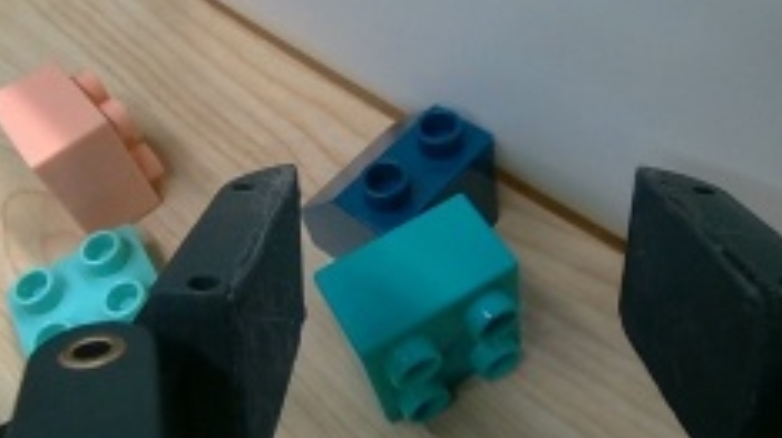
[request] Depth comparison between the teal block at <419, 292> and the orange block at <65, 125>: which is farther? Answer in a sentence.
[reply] Between the orange block at <65, 125> and the teal block at <419, 292>, the one that lies farther from the camera is the orange block.
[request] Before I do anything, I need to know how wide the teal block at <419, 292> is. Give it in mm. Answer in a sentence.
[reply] The width of the teal block at <419, 292> is 31 mm.
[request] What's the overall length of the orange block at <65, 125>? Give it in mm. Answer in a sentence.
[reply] The longest visible dimension of the orange block at <65, 125> is 43 mm.
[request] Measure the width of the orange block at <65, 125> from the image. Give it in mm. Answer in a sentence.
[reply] The width across the orange block at <65, 125> works out to 24 mm.
